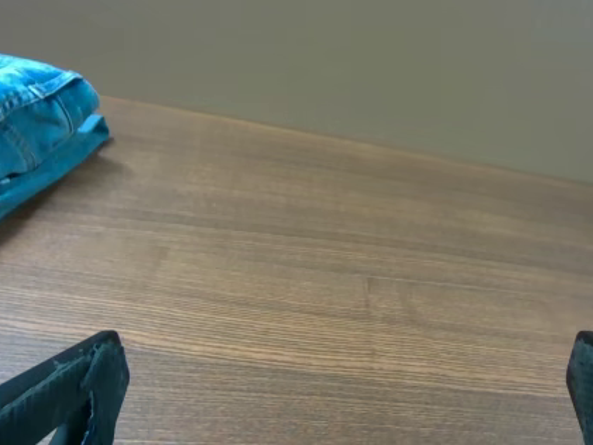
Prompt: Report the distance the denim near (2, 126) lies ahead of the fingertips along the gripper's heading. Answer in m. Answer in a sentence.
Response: The fingertips would come level with the denim near (2, 126) after a forward move of 0.249 m.

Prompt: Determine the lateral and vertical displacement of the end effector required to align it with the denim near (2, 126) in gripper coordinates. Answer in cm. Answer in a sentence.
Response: The gripper should go 25.7 cm to the left and 3.0 cm down.

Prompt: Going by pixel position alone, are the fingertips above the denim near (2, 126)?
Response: No.

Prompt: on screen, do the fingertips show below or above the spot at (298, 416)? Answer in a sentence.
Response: The fingertips appear above the spot at (298, 416) in the photo.

